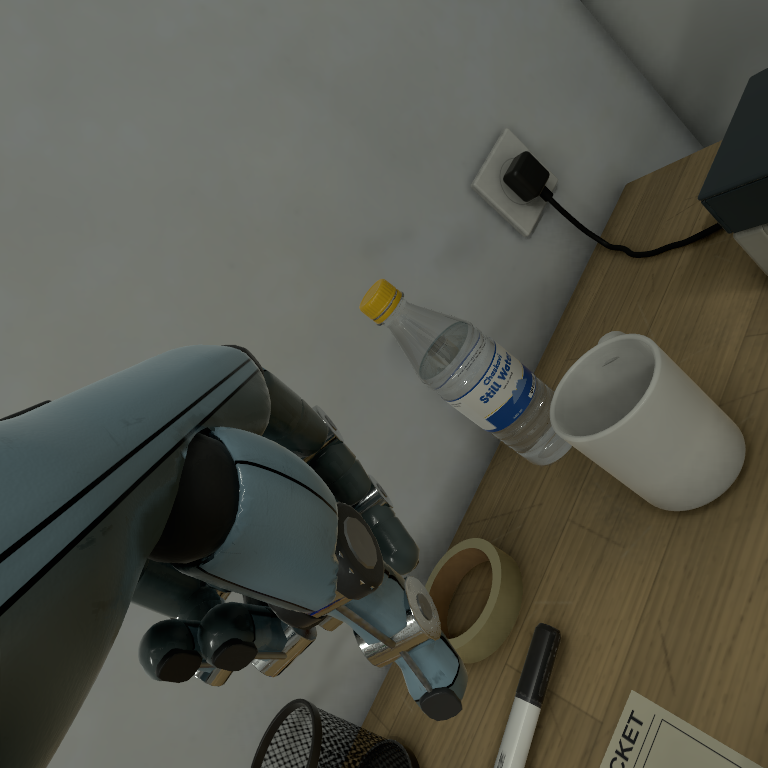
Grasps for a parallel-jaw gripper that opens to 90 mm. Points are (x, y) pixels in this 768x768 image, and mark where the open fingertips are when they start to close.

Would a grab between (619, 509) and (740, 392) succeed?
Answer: No

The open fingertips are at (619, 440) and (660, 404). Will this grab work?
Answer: No

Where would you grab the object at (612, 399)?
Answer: [[580, 461], [684, 359]]

